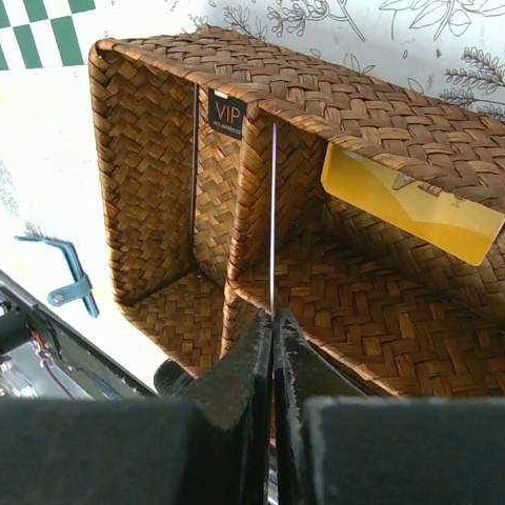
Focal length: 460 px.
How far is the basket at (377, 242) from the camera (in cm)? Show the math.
True span ~ 12.9 cm
Endpoints: (359, 380), (398, 88)
Apparent span = sqrt((398 - 359)**2 + (380 - 88)**2) = 295 px
Depth = focal length * true span / apparent span = 460 * 12.9 / 295 = 20.1 cm
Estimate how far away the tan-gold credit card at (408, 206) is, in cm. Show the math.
True span ~ 8.7 cm
Endpoints: (323, 172), (492, 241)
Apparent span = sqrt((492 - 323)**2 + (241 - 172)**2) = 183 px
Depth = focal length * true span / apparent span = 460 * 8.7 / 183 = 21.9 cm
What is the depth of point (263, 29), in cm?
25.0
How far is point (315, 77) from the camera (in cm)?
19.8
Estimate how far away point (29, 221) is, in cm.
60.6
